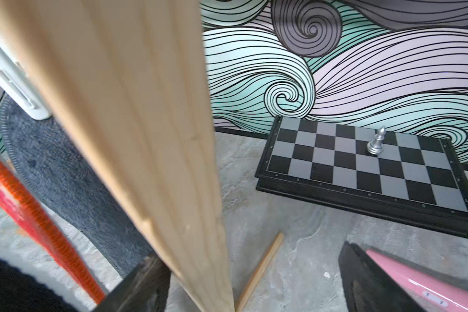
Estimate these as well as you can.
Prompt: Please find the distance between the checkerboard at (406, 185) and the gripper's fingertips.
A: 54.6 cm
B: 38.9 cm
Response: B

